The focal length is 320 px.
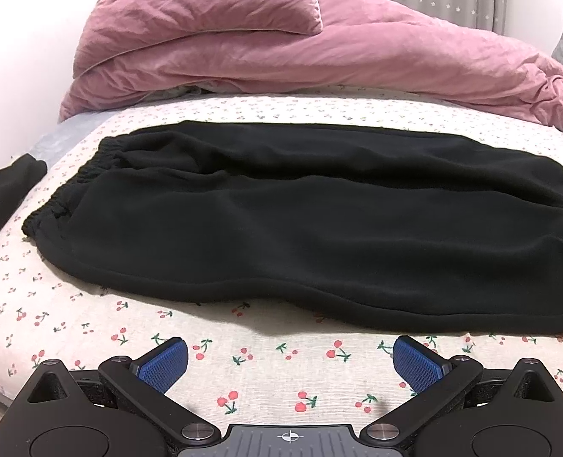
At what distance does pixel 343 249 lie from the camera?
248 millimetres

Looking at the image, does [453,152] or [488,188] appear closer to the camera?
[488,188]

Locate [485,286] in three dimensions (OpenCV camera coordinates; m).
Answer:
(0.161, 0.042, 0.209)

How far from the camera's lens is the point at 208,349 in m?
0.19

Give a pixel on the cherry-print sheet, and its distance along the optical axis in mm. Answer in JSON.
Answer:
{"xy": [248, 364], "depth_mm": 182}

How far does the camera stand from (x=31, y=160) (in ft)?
1.43

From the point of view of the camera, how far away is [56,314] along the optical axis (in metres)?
0.21

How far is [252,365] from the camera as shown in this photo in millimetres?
180

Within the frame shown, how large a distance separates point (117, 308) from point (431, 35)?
31.91 inches

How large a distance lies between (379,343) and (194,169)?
28.1 cm

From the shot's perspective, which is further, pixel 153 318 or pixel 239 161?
pixel 239 161

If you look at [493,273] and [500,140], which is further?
[500,140]

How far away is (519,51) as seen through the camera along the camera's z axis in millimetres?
599

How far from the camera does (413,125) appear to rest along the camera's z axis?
0.51 metres

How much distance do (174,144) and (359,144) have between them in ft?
0.78

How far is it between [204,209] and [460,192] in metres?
0.26

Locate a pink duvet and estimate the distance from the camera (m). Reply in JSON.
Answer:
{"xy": [312, 51], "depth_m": 0.608}

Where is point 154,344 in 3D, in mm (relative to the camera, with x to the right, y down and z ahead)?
(-88, 77, 194)

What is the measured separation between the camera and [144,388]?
0.07 meters
